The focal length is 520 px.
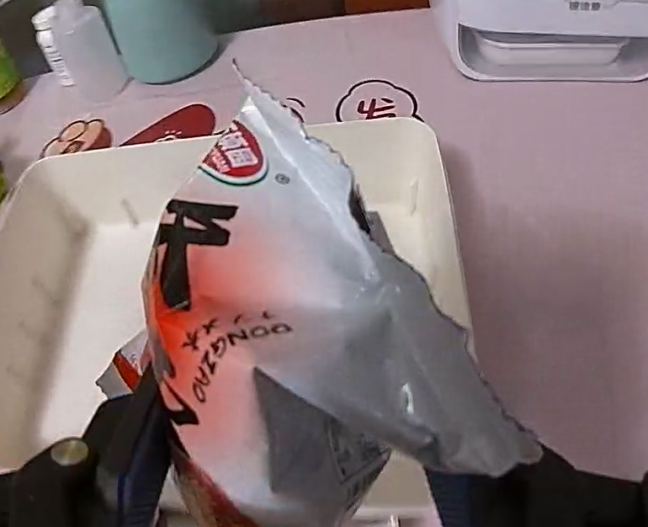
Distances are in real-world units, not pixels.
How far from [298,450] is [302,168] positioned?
5.1 cm

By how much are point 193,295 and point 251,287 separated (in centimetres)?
1.0

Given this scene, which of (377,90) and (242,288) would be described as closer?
(242,288)

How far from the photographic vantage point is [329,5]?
0.60 m

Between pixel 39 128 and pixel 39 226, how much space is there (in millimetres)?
235

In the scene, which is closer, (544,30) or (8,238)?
(8,238)

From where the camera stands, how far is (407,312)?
0.266 ft

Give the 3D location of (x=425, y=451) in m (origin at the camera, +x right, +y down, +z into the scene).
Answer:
(0.016, 0.029, 0.074)

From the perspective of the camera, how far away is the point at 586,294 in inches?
13.47

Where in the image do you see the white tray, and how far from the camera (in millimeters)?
(24, 312), 344 millimeters

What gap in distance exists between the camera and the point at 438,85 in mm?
481

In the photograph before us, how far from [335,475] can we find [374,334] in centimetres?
3.0

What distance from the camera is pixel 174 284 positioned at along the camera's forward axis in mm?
86

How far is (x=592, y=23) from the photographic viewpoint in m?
0.38

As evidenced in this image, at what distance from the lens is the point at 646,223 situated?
365mm

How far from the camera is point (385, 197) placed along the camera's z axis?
390mm

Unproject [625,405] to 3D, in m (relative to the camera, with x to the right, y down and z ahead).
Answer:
(0.202, 0.099, 0.294)

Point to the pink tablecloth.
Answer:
(630, 228)

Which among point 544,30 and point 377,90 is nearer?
point 544,30
